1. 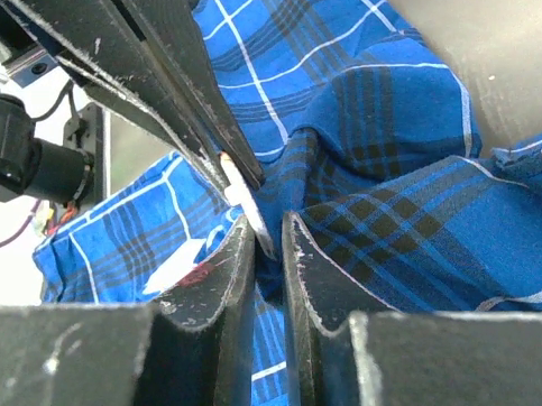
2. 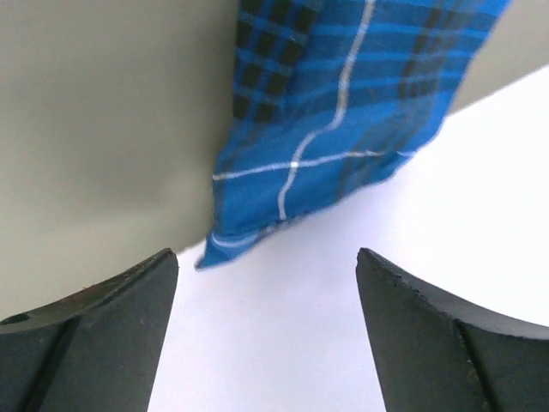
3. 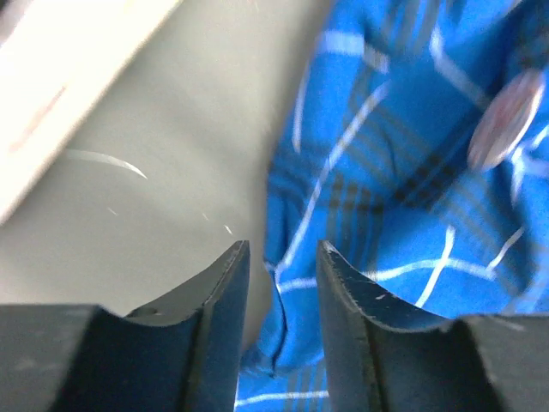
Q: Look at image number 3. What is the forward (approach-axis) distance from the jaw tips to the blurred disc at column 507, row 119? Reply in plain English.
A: About 5.6 cm.
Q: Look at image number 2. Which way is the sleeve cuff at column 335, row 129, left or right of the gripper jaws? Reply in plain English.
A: The sleeve cuff at column 335, row 129? right.
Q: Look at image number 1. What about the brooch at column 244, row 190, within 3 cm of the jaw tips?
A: yes
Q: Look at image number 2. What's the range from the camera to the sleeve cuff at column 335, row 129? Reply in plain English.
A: I'd say 15.2 cm.
